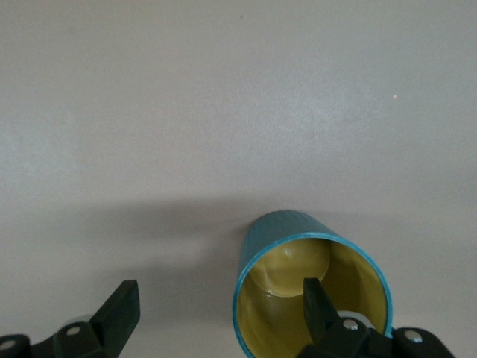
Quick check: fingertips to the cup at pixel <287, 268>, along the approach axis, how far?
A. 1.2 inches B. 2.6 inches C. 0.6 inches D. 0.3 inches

B. 2.6 inches

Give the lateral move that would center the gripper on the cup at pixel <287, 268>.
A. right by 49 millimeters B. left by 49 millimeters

A. right by 49 millimeters

